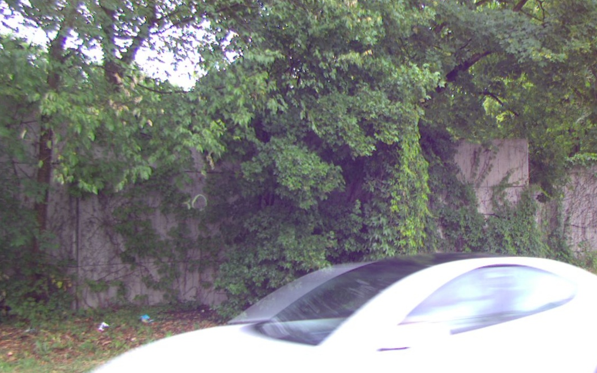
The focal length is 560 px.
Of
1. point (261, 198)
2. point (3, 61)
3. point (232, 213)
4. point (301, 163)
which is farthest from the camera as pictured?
point (232, 213)

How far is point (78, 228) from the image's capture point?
29.4ft

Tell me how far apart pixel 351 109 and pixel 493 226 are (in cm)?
543

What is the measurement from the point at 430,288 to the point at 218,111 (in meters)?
4.19

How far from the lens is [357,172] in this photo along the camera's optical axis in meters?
8.53

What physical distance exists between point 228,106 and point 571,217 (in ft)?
39.4

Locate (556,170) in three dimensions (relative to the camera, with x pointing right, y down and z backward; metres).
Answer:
(6.27, -0.40, -13.13)

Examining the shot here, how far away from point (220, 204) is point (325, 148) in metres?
2.68

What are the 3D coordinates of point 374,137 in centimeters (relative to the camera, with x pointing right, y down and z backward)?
(98, -60, -717)

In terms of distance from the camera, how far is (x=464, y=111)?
10285mm

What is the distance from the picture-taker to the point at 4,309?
8586 mm

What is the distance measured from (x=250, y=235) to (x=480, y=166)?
18.6 feet

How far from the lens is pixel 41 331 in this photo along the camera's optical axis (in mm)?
7291

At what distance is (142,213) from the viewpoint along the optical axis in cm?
966

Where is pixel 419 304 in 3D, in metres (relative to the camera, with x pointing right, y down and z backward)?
(1.03, 0.97, -4.65)

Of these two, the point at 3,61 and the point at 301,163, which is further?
the point at 301,163

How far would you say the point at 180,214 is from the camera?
9.88m

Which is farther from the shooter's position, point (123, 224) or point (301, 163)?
point (123, 224)

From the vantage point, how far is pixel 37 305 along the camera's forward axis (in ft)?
26.9

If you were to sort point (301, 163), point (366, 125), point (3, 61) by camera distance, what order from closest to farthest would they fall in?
1. point (3, 61)
2. point (301, 163)
3. point (366, 125)

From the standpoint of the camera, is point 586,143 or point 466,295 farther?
point 586,143

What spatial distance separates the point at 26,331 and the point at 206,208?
11.5 ft

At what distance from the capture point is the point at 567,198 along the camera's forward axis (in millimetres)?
14921
